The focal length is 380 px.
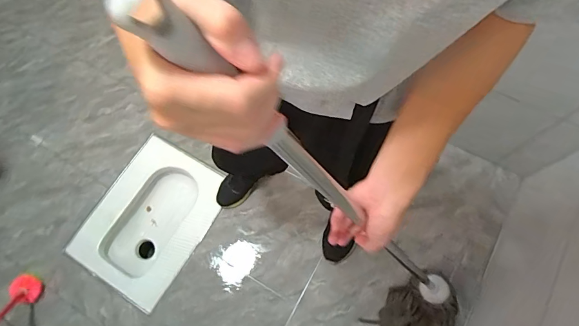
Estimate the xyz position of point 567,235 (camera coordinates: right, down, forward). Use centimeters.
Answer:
(69.7, 18.1, 100.8)

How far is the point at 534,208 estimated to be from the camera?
50.59 inches

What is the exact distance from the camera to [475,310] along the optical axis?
1260 millimetres

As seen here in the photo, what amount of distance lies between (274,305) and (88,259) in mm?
696

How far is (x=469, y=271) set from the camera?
1.32 meters

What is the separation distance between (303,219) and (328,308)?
1.020 ft

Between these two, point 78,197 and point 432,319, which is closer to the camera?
point 432,319

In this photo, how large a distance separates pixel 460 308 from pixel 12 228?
1608 mm

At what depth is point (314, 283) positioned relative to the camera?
4.272ft

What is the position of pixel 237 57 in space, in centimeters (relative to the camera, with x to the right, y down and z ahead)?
(-2.9, -5.8, 20.5)

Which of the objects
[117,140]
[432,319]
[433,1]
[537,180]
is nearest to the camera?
[433,1]

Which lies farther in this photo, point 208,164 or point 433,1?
point 208,164

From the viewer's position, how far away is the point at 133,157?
146.2 cm

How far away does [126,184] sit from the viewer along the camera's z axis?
1431mm

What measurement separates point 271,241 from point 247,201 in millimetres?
168

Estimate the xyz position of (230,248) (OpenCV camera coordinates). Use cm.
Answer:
(-21.5, 30.6, 134.7)

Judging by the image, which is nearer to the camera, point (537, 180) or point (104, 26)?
point (537, 180)

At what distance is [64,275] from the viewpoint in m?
1.31

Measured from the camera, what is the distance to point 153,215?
1517 mm

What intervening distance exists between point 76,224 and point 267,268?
74.4cm

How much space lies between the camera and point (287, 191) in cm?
141.5

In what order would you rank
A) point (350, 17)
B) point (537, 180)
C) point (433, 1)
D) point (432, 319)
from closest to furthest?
point (433, 1)
point (350, 17)
point (432, 319)
point (537, 180)

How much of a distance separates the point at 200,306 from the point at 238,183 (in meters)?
0.45
